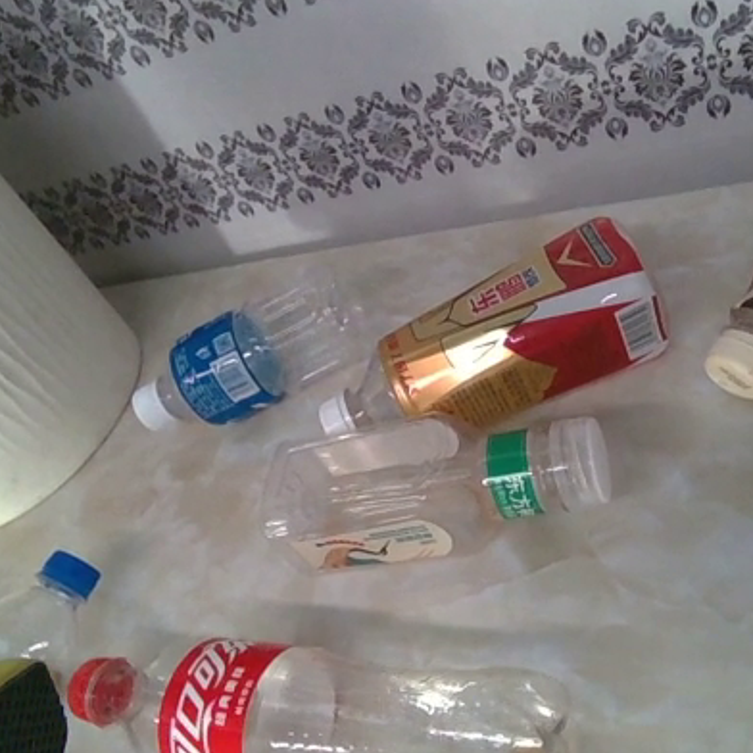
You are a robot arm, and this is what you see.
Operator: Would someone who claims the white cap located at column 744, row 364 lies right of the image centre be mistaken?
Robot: No.
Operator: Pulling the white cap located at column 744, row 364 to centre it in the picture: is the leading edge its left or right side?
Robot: Left.
